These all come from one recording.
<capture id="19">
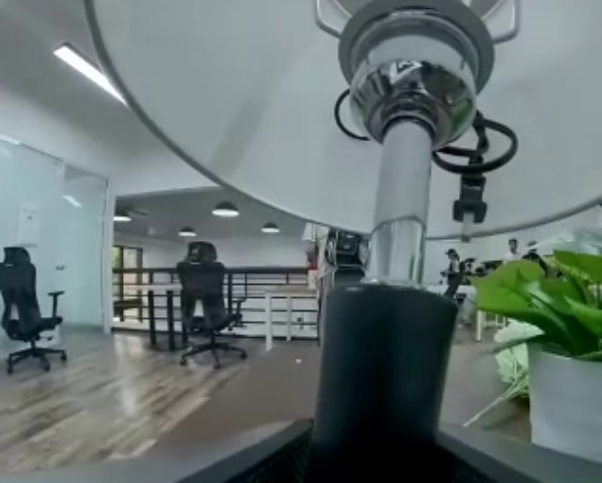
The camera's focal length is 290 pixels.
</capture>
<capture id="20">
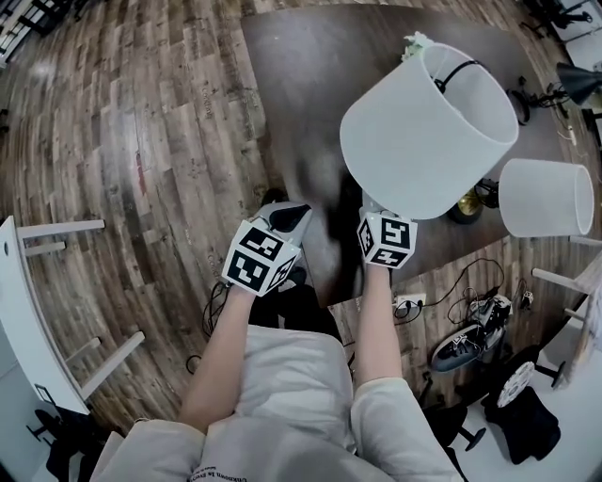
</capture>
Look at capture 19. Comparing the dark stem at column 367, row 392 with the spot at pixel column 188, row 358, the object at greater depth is the spot at pixel column 188, row 358.
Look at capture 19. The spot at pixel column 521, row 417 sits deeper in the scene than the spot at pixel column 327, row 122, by 4cm.
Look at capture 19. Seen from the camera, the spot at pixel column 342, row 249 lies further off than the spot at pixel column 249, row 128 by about 204cm.
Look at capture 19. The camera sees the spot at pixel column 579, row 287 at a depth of 13cm.
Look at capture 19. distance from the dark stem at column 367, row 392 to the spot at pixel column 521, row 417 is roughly 26cm
